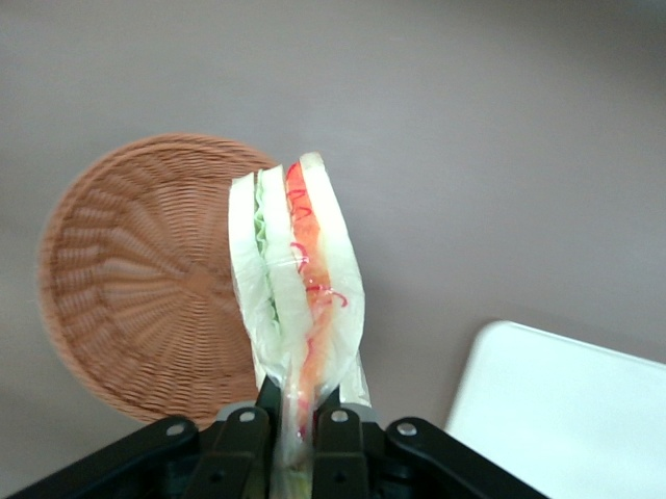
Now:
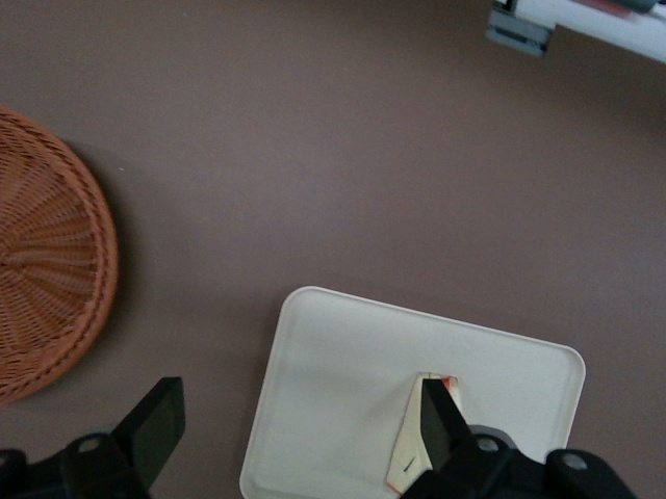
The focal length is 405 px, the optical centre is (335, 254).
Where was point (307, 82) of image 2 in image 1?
[514, 111]
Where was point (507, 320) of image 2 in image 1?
out of view
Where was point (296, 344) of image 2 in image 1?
[482, 376]
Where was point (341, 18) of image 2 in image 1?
[556, 41]
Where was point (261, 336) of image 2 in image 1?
[449, 367]
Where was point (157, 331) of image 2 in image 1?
hidden
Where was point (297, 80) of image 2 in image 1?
[504, 109]
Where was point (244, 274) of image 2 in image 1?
[436, 306]
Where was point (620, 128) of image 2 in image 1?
out of view
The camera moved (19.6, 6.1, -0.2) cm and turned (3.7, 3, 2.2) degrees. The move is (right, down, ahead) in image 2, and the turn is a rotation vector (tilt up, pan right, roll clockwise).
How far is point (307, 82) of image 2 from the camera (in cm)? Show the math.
Match in image 1: (514, 111)
Lens distortion: small
Corrected for the turn = (514, 111) rotated by (-3.7, -3, -2.2) degrees = (481, 136)
Parallax in x = 481 − 307 = 174 px
Pixels from centre = 481 − 335 = 146 px
Depth = (focal length × move right − pixels from centre × move ahead) / parallax = (405 × 19.6 − 146 × (-0.2)) / 174 = (7938 − (-29.2)) / 174 = 7967.2 / 174 = 45.8 cm
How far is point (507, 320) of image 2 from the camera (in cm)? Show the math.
Match in image 1: out of view, so can't triangulate
Depth by eye ≈ 48.4 cm
